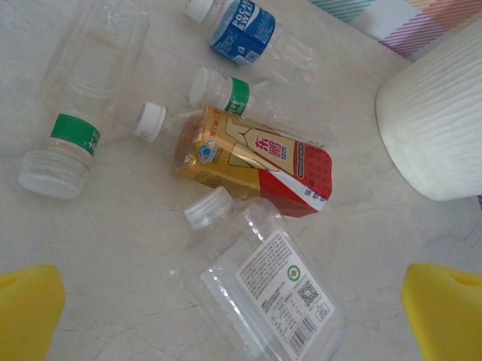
Starting above the white cap at pixel (200, 3), does the gripper need to move right in the image to reach the white printed label at pixel (296, 308)?
1) yes 2) no
1)
If the image were flipped horizontally, which would be further left, the white printed label at pixel (296, 308) or the white cap at pixel (200, 3)?
1) the white printed label 2) the white cap
1)
